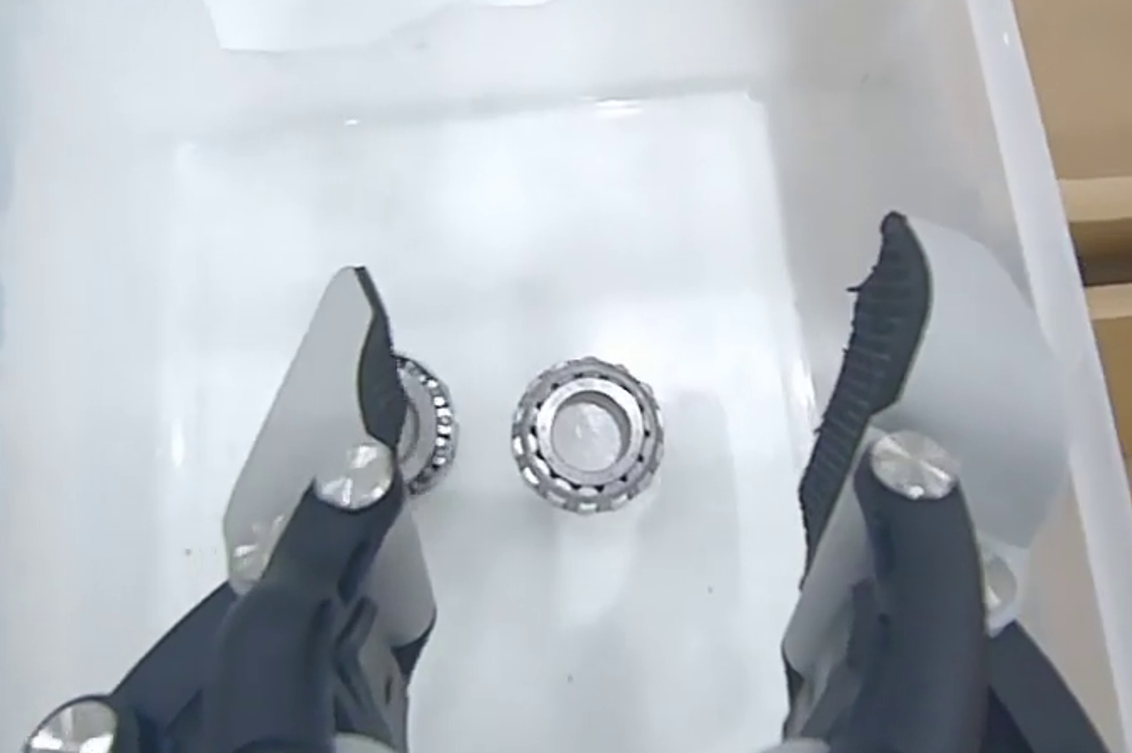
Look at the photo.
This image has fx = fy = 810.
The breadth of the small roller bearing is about 35 millimeters.
